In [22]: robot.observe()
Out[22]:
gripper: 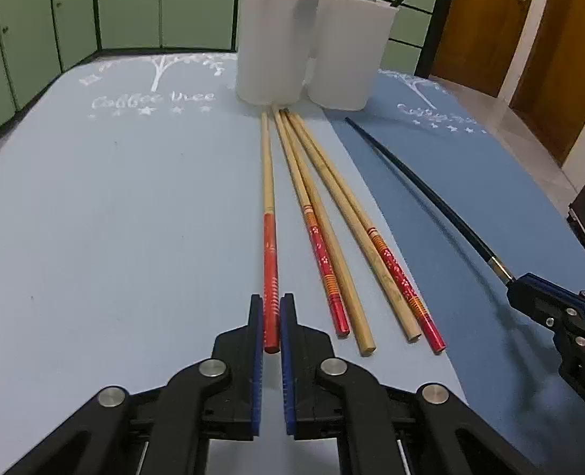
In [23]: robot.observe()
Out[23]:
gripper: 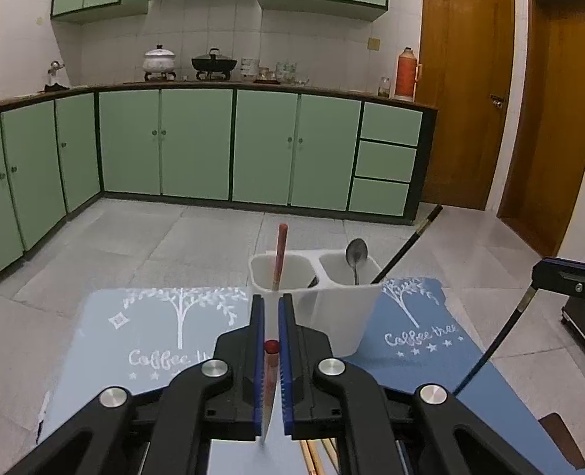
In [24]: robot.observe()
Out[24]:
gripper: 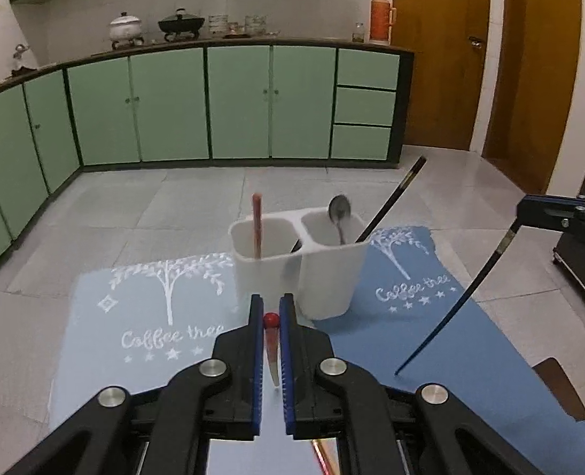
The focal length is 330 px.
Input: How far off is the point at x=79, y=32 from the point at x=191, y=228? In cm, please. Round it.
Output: 194
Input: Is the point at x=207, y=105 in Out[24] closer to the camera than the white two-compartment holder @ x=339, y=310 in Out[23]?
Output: No
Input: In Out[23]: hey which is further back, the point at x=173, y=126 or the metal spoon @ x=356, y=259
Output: point at x=173, y=126
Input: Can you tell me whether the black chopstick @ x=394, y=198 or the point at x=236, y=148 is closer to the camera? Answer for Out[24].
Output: black chopstick @ x=394, y=198
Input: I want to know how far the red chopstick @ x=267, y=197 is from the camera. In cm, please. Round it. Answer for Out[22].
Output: 21
